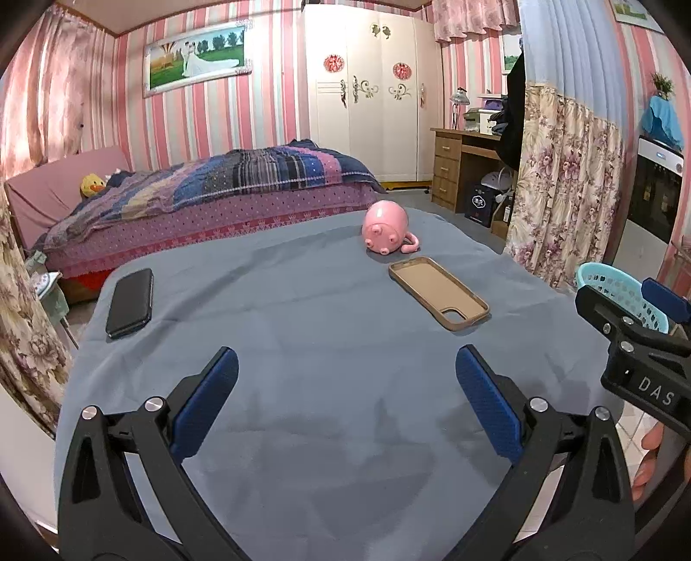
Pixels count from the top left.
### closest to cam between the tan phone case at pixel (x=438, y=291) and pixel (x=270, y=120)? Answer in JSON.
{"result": "tan phone case at pixel (x=438, y=291)"}

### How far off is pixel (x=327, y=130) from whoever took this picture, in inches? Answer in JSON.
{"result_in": 91.7}

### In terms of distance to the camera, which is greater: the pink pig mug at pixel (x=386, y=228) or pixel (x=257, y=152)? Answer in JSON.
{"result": "pixel (x=257, y=152)"}

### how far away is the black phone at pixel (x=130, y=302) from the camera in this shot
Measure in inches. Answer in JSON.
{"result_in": 12.0}

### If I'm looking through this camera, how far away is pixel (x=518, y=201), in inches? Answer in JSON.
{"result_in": 33.8}

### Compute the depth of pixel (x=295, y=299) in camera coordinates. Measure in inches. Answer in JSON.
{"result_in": 13.2}

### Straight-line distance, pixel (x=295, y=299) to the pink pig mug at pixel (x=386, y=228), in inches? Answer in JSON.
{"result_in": 7.1}

